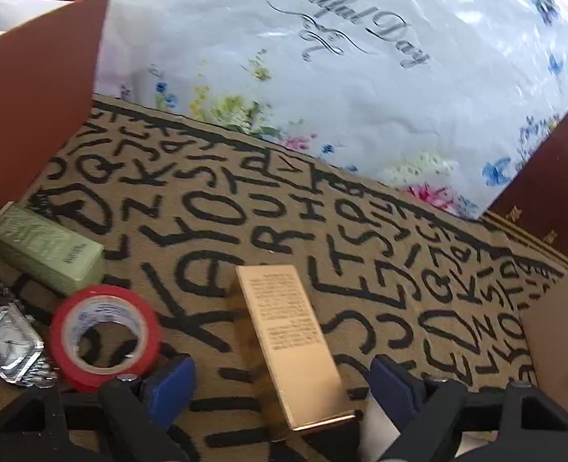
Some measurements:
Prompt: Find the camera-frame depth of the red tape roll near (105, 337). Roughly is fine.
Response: 6 inches.

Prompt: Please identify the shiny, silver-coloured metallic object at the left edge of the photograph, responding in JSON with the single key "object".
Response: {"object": "watch"}

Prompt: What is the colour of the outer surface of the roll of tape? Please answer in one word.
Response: Red

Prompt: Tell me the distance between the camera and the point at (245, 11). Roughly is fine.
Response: 11 inches.

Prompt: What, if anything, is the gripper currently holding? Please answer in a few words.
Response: Nothing; the gripper is open.

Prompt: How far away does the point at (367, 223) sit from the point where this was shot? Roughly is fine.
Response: 11 inches.

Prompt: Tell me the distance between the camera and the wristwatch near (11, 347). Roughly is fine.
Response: 5 inches.

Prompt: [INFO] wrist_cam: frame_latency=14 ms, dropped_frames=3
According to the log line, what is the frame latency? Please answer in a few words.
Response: 14 ms

